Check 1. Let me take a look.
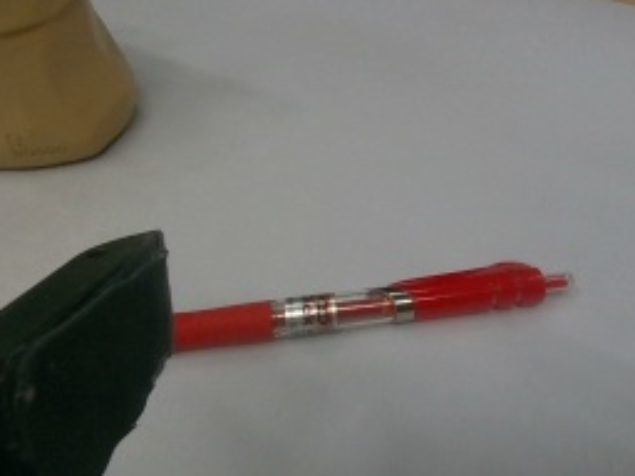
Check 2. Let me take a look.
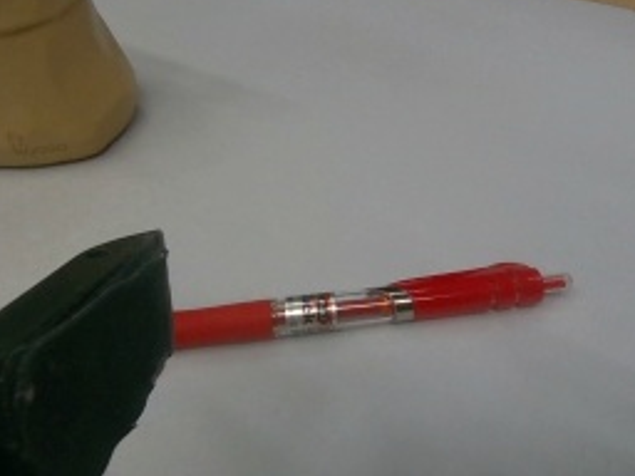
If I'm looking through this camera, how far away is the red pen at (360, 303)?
6.6 inches
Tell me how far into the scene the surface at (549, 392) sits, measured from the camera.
5.9 inches
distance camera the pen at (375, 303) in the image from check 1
6.6 inches
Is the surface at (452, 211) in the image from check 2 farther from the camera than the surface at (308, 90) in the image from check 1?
no
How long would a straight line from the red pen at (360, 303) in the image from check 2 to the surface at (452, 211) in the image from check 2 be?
2.4 inches
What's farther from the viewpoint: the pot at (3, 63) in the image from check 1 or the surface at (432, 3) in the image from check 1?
the surface at (432, 3) in the image from check 1
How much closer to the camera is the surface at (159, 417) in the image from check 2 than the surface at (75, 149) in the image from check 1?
3.1 inches
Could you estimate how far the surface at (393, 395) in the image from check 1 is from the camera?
6.1 inches
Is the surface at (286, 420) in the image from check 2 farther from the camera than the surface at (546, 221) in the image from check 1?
no
